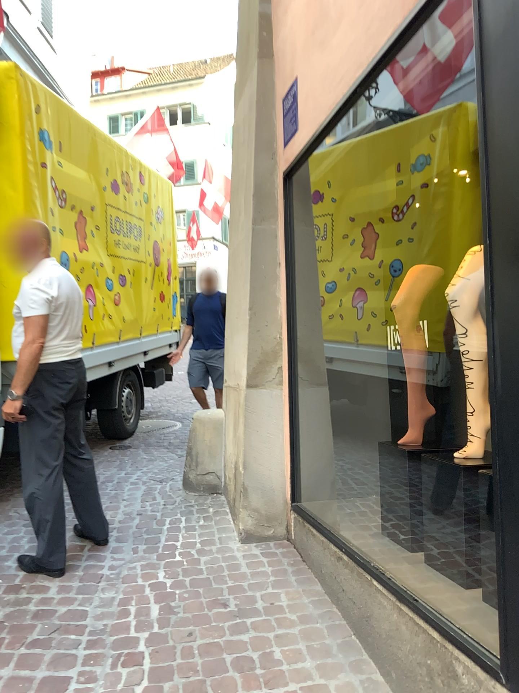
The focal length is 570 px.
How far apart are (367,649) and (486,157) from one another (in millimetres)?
1718

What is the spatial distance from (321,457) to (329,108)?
1.73 meters

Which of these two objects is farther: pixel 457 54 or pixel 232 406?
pixel 232 406

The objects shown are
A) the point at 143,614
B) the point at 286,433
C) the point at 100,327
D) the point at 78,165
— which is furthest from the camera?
the point at 100,327

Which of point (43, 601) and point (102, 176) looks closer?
point (43, 601)

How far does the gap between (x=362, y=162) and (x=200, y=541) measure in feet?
7.16

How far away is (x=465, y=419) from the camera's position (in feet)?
6.67

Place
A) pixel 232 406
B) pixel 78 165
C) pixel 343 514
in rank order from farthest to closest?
pixel 78 165, pixel 232 406, pixel 343 514

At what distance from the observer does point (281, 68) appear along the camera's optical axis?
3088 mm

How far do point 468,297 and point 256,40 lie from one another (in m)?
2.25

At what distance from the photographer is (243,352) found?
11.3ft

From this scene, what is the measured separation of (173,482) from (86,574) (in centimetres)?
135

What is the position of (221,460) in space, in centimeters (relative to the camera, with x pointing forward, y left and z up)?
(367, 25, -74)

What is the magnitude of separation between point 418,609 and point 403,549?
0.31 meters

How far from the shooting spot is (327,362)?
10.4 ft

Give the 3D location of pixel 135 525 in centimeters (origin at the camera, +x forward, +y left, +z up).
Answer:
(328, 72, -103)

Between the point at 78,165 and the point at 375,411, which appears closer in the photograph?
the point at 375,411

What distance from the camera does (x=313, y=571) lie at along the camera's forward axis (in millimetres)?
2693

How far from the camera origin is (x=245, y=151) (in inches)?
140

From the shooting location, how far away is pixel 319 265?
3213 mm

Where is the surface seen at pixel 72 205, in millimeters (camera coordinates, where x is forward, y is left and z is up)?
(4262, 1393, 1029)

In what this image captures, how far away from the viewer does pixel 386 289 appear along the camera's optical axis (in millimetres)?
3184

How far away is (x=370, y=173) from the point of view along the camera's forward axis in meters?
3.07
